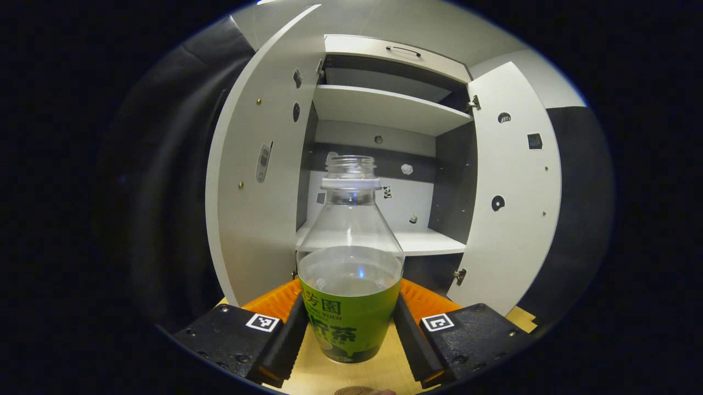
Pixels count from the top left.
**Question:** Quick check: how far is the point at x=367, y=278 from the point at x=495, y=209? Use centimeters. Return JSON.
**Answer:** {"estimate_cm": 40.0}

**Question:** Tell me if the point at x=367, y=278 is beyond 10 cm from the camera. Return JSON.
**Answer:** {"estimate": false}

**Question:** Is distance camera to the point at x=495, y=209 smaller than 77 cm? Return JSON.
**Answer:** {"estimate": true}

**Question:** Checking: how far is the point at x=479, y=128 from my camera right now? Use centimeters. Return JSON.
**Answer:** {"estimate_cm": 35.6}

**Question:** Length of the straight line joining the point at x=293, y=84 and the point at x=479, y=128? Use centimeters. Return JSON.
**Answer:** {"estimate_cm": 48.0}

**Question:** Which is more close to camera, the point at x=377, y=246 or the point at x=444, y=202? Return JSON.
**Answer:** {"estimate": "point at x=377, y=246"}

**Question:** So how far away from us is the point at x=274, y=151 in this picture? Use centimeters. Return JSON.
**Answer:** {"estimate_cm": 20.9}

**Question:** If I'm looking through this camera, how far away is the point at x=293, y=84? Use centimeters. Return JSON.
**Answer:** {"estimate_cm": 20.1}

